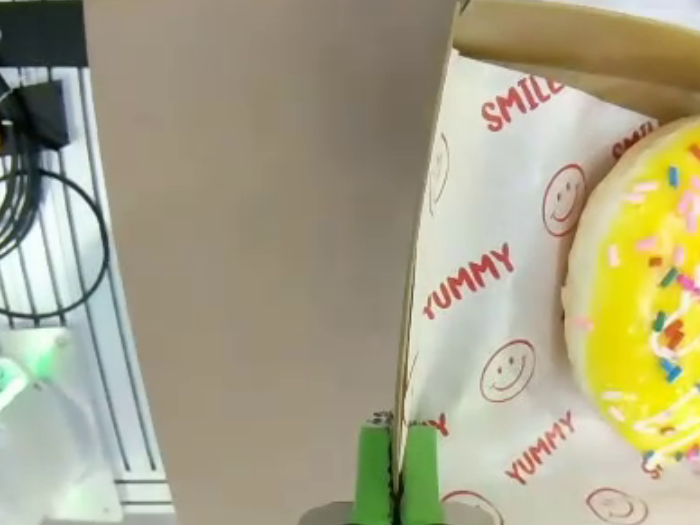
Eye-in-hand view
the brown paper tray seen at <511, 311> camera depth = 155 mm
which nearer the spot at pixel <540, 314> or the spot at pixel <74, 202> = the spot at pixel <540, 314>
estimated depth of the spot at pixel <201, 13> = 376 mm
